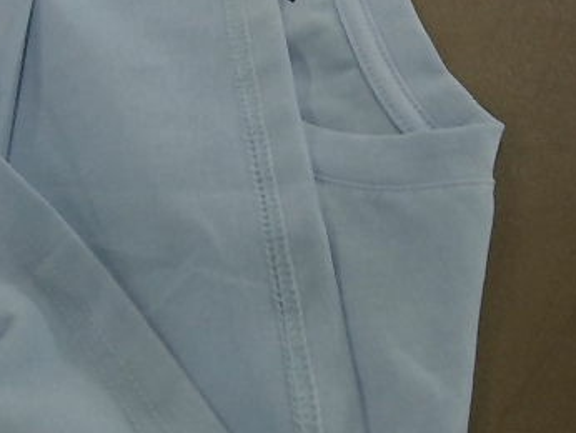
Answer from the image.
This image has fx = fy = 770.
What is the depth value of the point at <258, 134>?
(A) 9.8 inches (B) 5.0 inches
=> (A) 9.8 inches
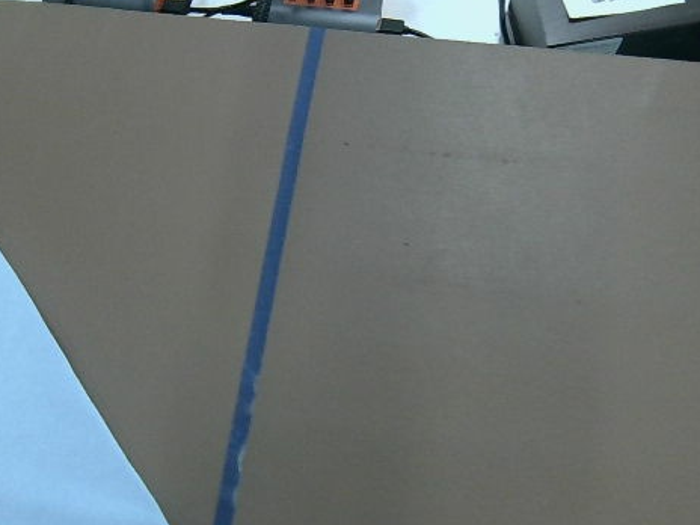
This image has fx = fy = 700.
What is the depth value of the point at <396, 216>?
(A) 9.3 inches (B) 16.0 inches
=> (B) 16.0 inches
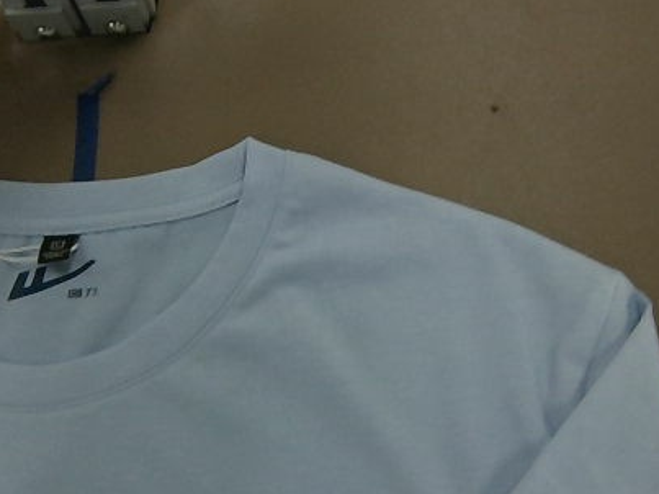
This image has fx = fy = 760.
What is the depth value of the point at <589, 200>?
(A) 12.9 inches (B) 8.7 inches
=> (A) 12.9 inches
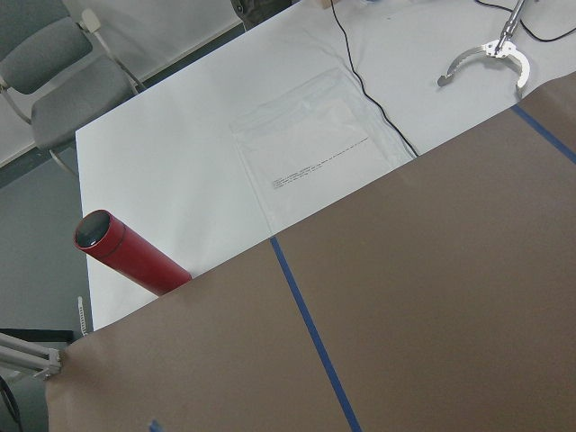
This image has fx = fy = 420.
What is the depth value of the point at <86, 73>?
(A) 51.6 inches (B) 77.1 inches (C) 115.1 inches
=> (B) 77.1 inches
